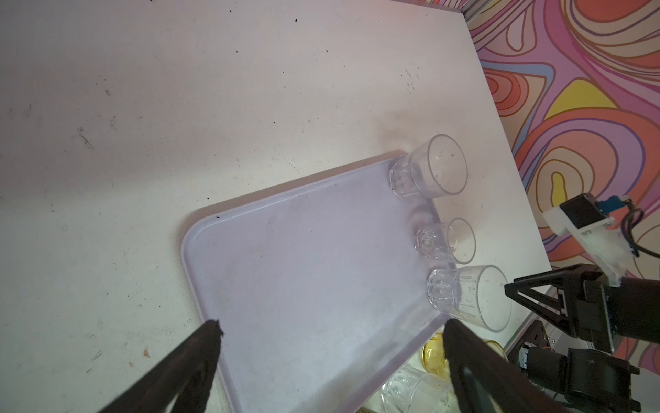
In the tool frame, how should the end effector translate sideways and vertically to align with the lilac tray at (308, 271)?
Shift 3 centimetres to the left and 12 centimetres down.
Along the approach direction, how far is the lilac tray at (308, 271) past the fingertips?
Roughly 17 centimetres ahead of the tips.
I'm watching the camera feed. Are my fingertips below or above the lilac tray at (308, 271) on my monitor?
The fingertips appear below the lilac tray at (308, 271) in the frame.
